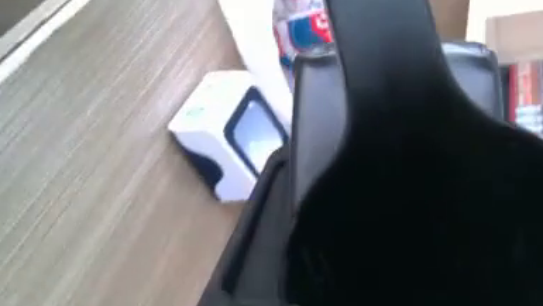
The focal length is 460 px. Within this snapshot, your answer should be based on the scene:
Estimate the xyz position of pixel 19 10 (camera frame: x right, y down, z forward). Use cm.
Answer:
(-42.8, -24.3, 87.1)

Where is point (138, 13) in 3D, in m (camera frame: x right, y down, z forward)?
(-0.109, -0.117, 0.414)

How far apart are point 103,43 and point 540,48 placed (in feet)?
2.740

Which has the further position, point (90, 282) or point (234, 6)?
point (234, 6)

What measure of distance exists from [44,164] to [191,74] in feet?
0.589

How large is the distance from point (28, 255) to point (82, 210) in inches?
1.90

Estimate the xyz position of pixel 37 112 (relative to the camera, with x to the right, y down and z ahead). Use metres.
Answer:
(-0.153, -0.026, 0.329)

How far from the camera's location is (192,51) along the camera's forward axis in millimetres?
473

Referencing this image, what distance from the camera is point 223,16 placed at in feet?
1.713

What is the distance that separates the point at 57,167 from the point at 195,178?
14.8 cm

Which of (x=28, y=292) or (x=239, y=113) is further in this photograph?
(x=239, y=113)

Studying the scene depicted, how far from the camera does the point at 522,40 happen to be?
876mm

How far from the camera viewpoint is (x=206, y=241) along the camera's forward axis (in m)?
0.475

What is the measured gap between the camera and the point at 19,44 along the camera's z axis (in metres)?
0.336

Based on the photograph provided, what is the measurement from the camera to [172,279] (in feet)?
1.410

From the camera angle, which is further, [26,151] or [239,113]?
[239,113]

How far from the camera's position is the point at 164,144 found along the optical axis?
432mm

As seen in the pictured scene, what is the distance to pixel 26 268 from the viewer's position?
314 mm

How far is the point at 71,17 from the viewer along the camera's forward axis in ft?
1.166

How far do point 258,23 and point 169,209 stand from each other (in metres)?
0.214

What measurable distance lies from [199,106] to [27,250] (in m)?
0.187
